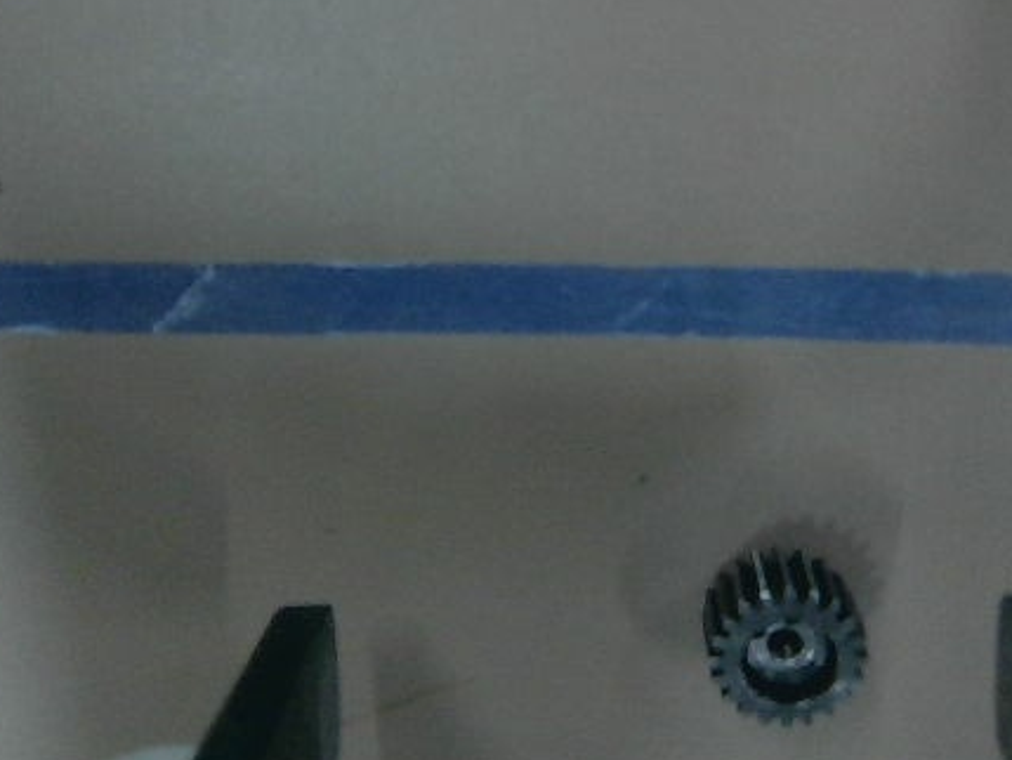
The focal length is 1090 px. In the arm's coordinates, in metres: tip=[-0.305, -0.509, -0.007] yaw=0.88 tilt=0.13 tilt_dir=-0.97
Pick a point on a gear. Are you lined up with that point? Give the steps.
Gear: pixel (786, 640)
Where the gripper would land: (659, 622)
Offset right in the image ≈ 0.017 m
Offset up in the image ≈ 0.001 m
Image right, in the arm's axes = (cos(yaw), sin(yaw)) = (cos(0.88), sin(0.88)) = (0.637, 0.771)
Image up, in the arm's axes = (-sin(yaw), cos(yaw)) = (-0.771, 0.637)
Move = offset right × image right + offset up × image up = 0.017 × (0.637, 0.771) + 0.001 × (-0.771, 0.637) = (0.010, 0.014) m
New position = tip + move = (-0.305, -0.509) + (0.010, 0.014) = (-0.295, -0.495) m
Distance to move = √(0.010² + 0.014²) = 0.017 m
Lined up (within 0.02 m)? 0.017 < 0.02, so yes
